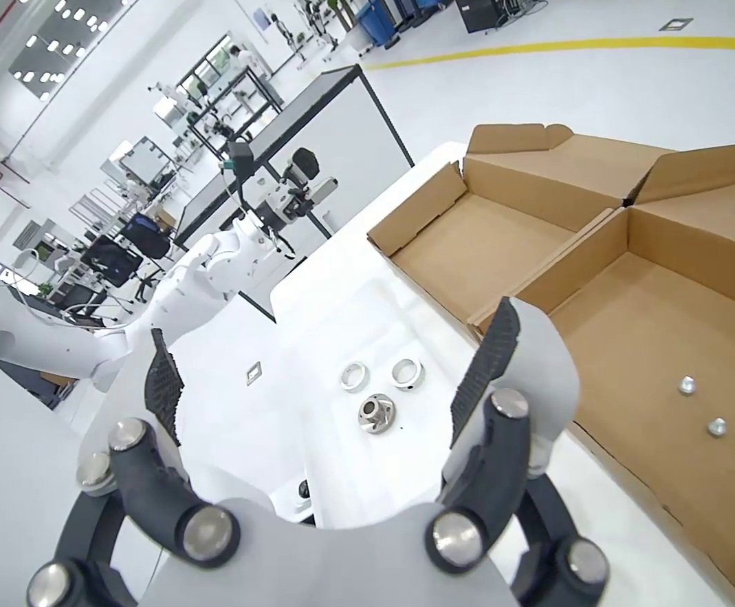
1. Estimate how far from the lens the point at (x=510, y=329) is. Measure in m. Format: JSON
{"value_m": 0.096}
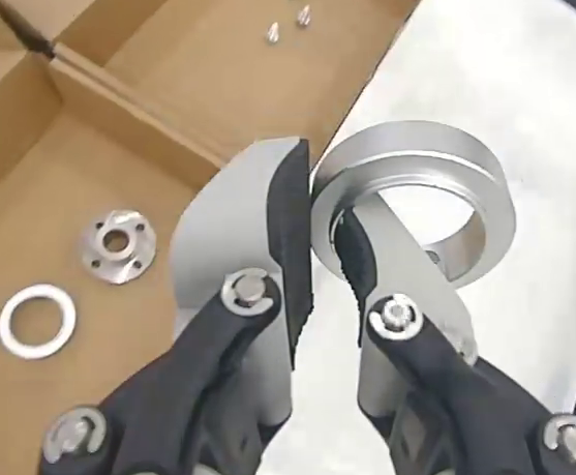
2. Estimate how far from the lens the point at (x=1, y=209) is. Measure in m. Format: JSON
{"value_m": 0.391}
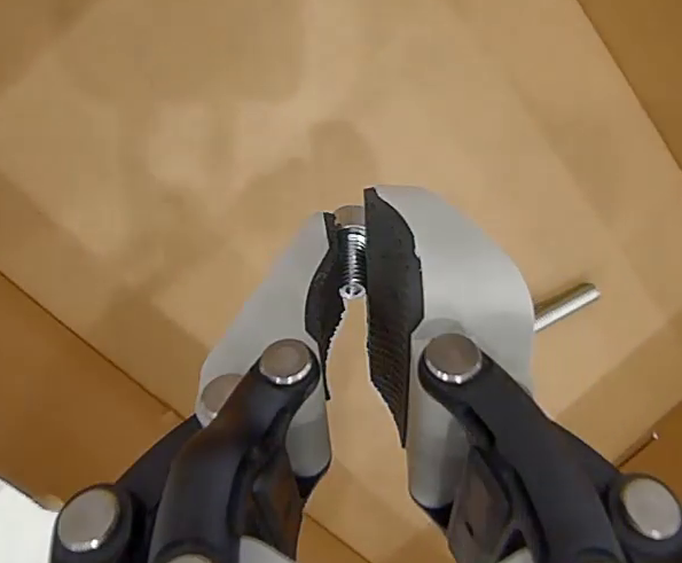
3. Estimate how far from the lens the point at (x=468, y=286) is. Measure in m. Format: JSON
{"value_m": 0.098}
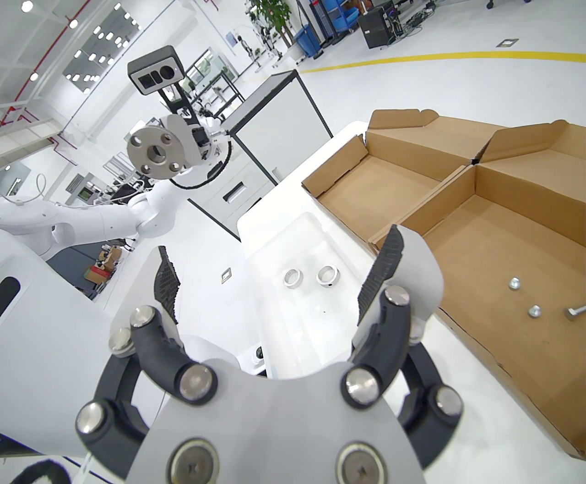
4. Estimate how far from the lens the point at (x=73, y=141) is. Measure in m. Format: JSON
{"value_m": 4.873}
